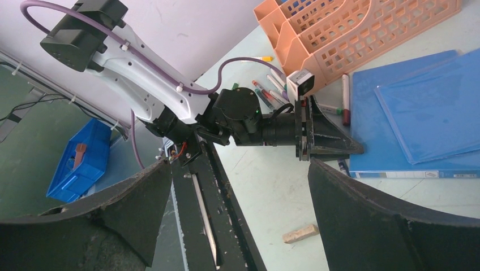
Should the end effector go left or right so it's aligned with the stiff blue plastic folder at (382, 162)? Right.
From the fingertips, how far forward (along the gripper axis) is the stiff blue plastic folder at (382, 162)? 0.113 meters.
